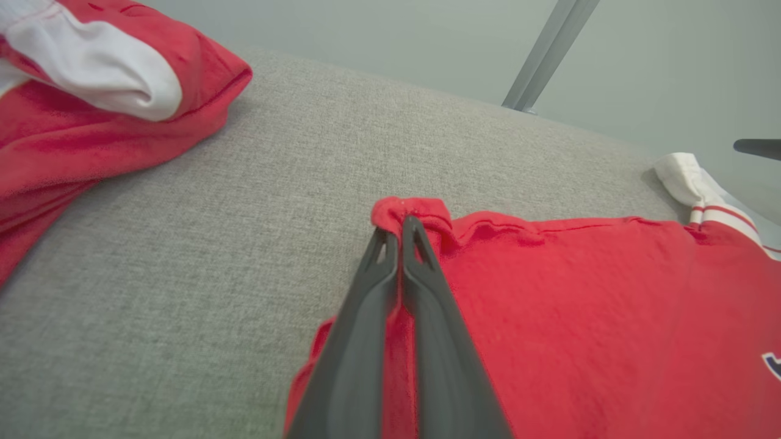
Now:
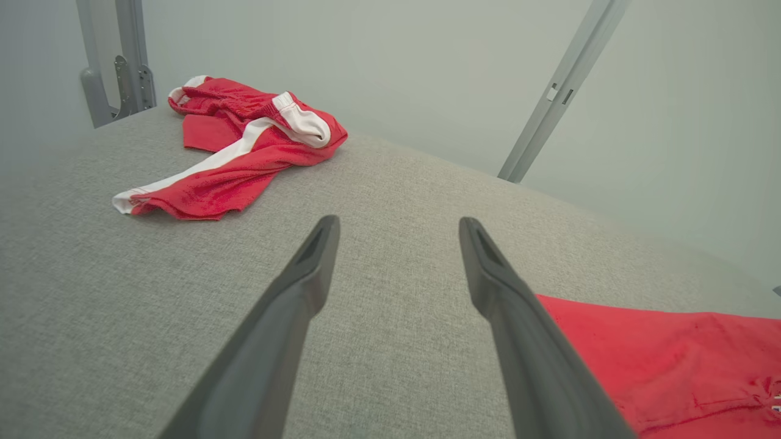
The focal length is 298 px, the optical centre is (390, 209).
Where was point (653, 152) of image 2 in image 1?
[704, 53]
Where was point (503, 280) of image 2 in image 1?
on the gripper
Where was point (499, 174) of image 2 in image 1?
[506, 98]
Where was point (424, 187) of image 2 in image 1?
[428, 168]
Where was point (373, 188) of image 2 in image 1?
[322, 198]
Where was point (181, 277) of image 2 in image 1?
out of view
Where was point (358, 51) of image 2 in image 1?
out of view
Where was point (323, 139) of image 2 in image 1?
[154, 98]
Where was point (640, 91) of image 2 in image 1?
out of view
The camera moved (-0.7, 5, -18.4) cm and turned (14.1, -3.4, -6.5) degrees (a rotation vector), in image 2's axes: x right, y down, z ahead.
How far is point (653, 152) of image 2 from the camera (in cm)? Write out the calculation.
Same point in image 1: (704, 53)
Lens distortion: too large to triangulate
Depth ~ 71.7 cm
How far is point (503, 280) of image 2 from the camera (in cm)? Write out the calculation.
Same point in image 1: it moves with the camera, so can't triangulate
Depth ~ 7.8 cm
